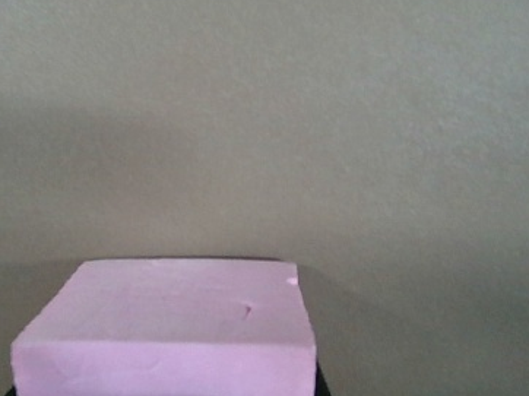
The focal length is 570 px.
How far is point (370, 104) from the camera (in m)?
0.17
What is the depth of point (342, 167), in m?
0.17
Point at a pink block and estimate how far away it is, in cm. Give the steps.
Pixel: (162, 371)
Edges: (16, 388), (313, 388)
Size in the image = 313 - 16 = 297 px
Actual size ~ 6.1 cm
Depth = focal length * actual size / size in the image = 570 * 6.1 / 297 = 11.7 cm
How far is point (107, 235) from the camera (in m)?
0.17
